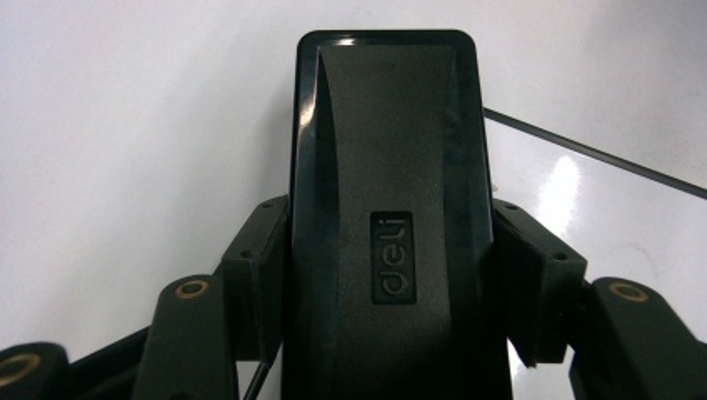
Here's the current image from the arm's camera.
From the point at (484, 307), how far is the point at (25, 94)? Give it in m. Leave out the unit.
Answer: 0.186
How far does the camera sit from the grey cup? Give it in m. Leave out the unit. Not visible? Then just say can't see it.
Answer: can't see it
